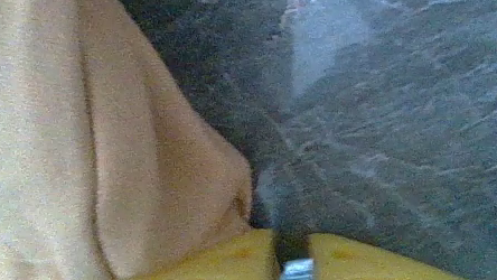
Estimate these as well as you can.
Relative to my fingertips, how far to the side is the t-shirt located at (6, 43)? Use centimetres. -> That's 4.1 centimetres to the left.
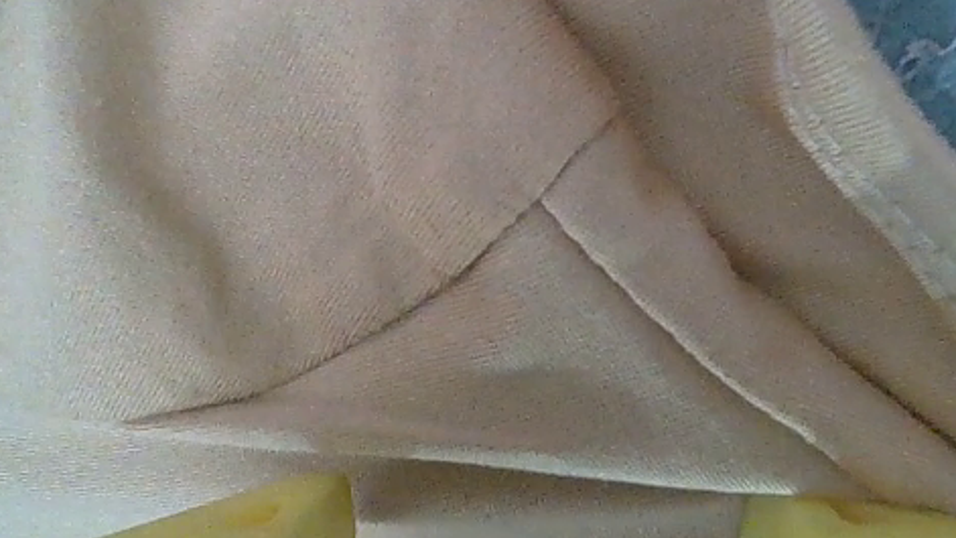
Relative to my fingertips, how far to the side is the doubled hem located at (912, 240)? Use centimetres. -> That's 3.3 centimetres to the right.
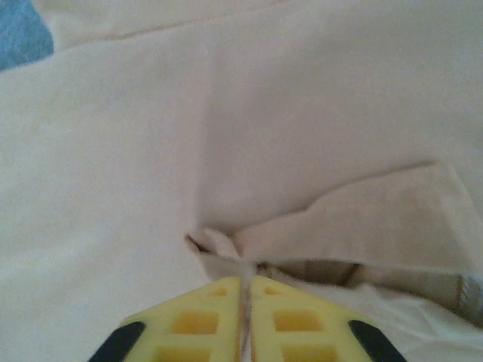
Relative to my fingertips, how far to the side is the shirt located at (362, 226)? Use centimetres. -> That's 4.2 centimetres to the right.
